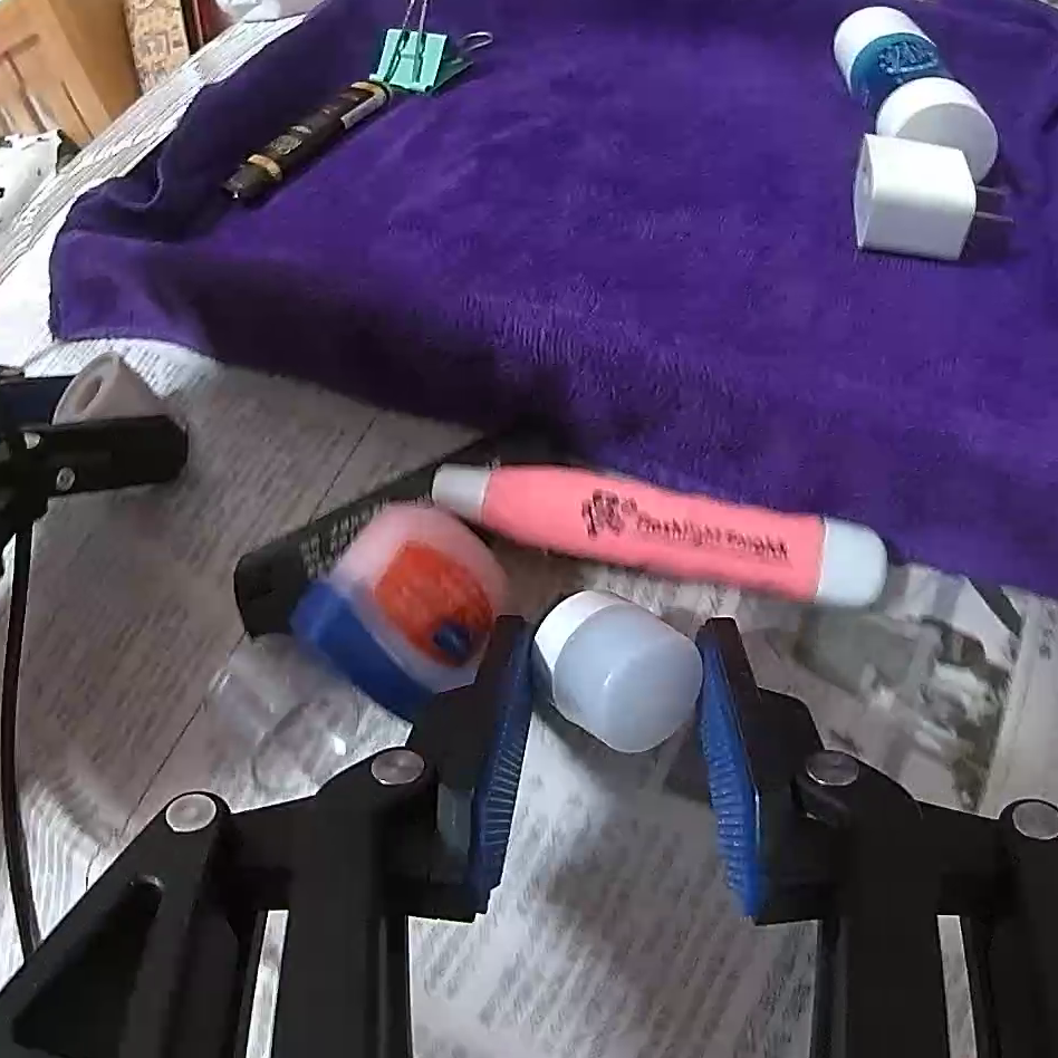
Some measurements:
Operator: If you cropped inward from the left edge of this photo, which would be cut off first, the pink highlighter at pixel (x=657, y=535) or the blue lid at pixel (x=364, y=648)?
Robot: the blue lid
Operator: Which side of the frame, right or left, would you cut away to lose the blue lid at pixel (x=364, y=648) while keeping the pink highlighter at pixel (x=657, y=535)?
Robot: left
